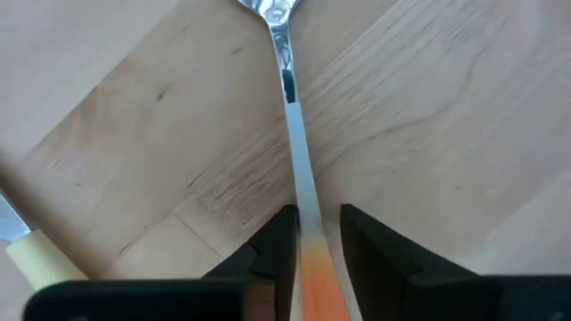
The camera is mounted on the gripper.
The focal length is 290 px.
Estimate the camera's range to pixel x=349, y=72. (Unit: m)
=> Maybe 0.092 meters.
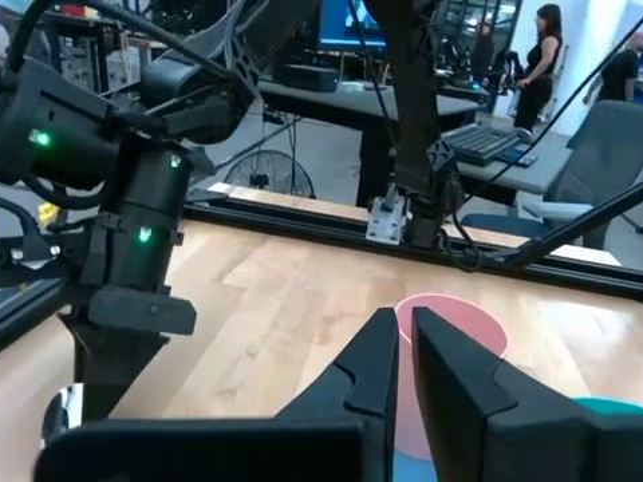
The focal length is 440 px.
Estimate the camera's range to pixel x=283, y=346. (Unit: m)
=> Maybe 0.439 meters.
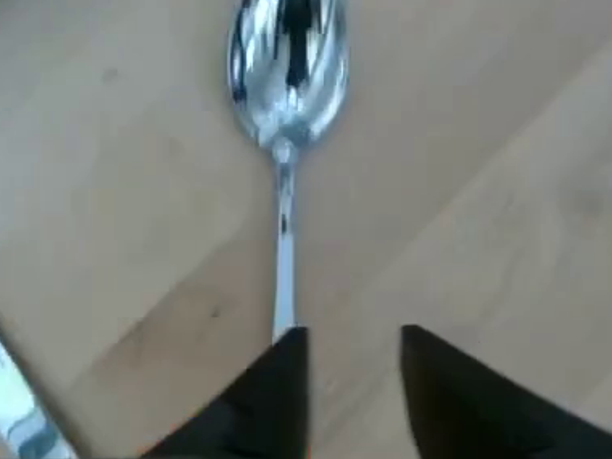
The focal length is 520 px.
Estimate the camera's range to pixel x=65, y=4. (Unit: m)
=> Maybe 0.179 meters.
